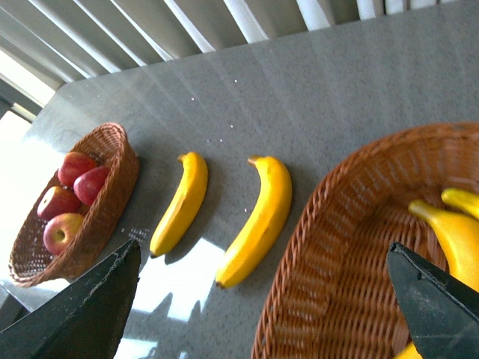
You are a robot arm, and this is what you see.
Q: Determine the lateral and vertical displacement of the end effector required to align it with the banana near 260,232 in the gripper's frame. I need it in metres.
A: Right 0.015 m, down 0.156 m.
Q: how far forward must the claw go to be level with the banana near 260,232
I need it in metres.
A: ~0.199 m.
